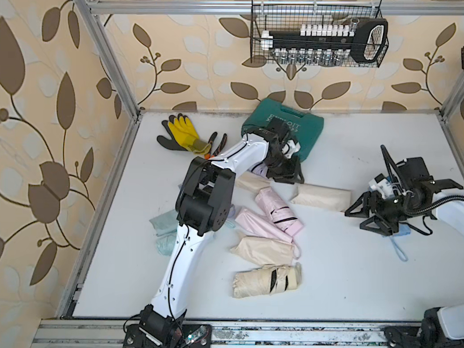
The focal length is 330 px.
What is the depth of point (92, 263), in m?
0.887
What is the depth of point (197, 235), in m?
0.634
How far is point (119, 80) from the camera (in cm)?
113.1
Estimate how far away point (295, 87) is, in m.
1.186
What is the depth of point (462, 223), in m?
0.564
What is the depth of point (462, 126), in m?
1.201
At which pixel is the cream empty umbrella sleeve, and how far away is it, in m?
(266, 248), 0.882 m
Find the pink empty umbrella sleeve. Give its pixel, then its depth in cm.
(252, 225), 90.7 cm
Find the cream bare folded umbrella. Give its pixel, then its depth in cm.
(268, 278), 80.9 cm
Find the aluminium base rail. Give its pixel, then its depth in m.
(68, 341), 0.771 m
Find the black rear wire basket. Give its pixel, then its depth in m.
(302, 28), 0.823 m
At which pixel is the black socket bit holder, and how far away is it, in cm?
(367, 40), 85.3 cm
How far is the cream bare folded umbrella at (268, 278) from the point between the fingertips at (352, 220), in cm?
26.4
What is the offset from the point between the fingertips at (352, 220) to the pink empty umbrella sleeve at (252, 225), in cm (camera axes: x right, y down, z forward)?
-26.5, 2.4, 4.7
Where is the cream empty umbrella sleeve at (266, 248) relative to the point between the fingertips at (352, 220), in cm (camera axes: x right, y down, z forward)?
-22.8, 8.2, 2.2
